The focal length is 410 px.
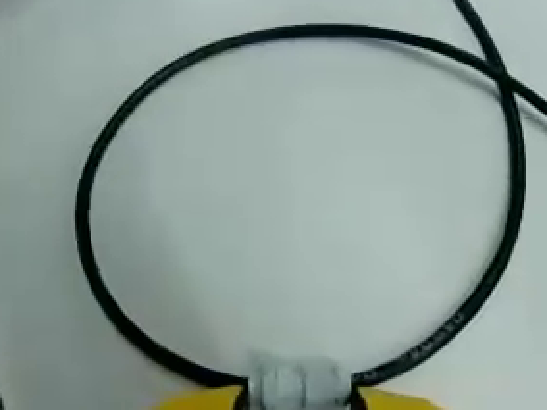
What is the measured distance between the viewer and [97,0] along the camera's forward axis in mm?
239

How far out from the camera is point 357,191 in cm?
15.8

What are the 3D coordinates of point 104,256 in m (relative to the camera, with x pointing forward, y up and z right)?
(0.159, -0.021, -0.071)

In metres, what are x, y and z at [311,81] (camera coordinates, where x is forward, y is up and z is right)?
(0.183, 0.058, 0.017)

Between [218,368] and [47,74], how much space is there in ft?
0.65

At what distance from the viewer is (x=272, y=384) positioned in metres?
0.12

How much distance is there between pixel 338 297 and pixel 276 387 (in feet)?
0.13

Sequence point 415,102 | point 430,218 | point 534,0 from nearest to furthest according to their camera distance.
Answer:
point 430,218 → point 415,102 → point 534,0

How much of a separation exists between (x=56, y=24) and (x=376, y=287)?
0.26 m

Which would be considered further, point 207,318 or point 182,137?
point 182,137

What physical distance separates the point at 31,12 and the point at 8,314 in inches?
9.14

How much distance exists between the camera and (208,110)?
0.18 m

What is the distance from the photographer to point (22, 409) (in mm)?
135

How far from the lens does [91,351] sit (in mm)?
143

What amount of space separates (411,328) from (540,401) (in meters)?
0.06

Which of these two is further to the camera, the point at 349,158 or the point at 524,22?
the point at 524,22

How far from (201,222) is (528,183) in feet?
0.46

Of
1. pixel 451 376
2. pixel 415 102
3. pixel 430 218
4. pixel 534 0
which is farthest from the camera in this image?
pixel 534 0

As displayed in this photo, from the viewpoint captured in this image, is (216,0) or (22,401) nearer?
(22,401)

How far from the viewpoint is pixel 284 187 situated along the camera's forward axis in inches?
6.37

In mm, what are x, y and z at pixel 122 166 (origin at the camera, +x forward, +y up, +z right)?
(176, 18, -69)

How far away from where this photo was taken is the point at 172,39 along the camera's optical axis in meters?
0.21

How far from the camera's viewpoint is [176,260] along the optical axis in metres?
0.15
